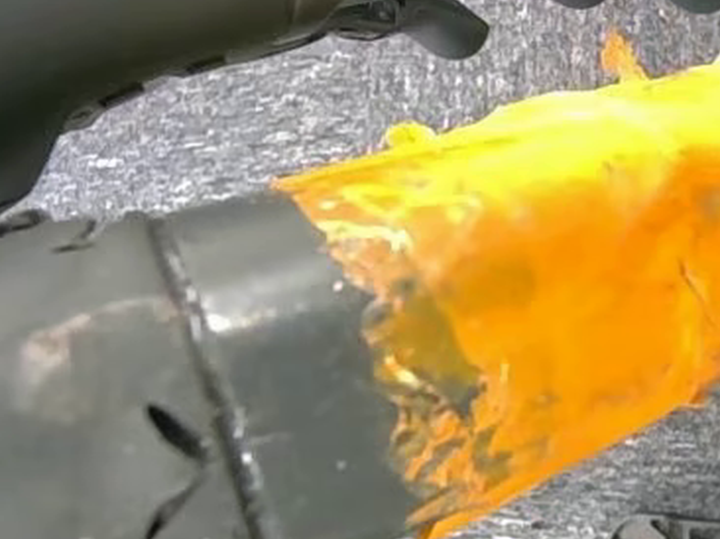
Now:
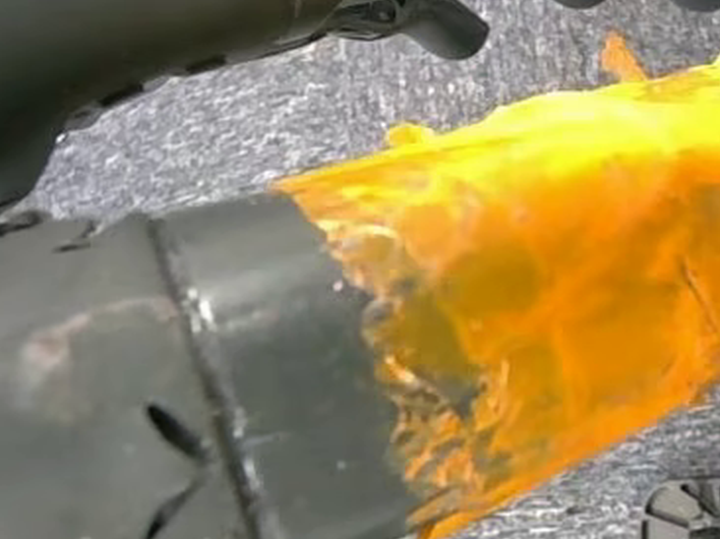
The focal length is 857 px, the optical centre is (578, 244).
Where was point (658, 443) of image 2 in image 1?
[634, 473]
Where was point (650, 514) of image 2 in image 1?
out of view
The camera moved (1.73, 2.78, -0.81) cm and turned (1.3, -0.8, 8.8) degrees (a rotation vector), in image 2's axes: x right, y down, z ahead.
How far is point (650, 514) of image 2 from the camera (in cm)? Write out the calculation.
In image 1: out of view, so can't triangulate
Depth by eye ≈ 62.9 cm
